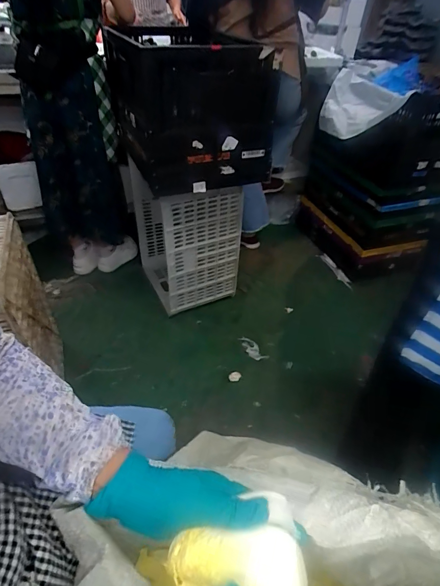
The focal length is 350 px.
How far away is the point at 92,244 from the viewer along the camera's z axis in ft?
6.101

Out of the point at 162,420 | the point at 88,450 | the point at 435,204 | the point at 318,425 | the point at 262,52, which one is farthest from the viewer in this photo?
the point at 435,204

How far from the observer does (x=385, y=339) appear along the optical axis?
1.410m

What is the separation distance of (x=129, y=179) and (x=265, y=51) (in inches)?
35.56

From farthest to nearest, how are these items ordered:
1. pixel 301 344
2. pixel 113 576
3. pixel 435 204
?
pixel 435 204, pixel 301 344, pixel 113 576

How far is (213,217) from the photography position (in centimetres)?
141.2

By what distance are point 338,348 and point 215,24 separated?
157.7cm

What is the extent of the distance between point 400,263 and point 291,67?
1.186 meters

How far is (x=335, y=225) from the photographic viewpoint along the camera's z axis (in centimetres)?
213.3

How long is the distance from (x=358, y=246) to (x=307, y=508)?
1820mm

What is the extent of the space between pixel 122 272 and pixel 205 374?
2.798 ft

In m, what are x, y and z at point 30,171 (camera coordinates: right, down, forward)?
(-1.009, -0.650, 1.860)

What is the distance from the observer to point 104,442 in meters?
0.321

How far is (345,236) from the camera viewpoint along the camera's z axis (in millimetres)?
2055

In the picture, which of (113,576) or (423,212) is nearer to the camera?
(113,576)

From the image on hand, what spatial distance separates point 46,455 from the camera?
0.321 meters

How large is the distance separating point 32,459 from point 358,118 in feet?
6.282

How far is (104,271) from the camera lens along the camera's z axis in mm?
1949

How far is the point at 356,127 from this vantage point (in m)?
1.731

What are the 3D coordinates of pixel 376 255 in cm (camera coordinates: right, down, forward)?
(86.2, -20.9, 192.0)

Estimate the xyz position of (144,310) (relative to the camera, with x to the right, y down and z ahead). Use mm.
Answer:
(-361, 85, 1673)

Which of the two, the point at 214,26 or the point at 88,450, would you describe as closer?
the point at 88,450

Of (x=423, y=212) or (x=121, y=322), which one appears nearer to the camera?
(x=121, y=322)
